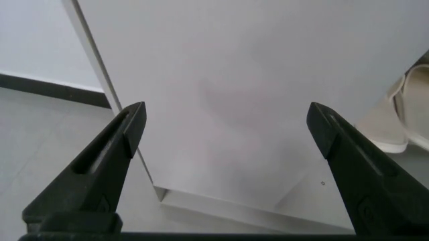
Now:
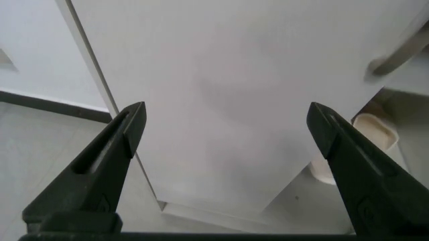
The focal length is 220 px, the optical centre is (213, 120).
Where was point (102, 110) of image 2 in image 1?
[95, 89]
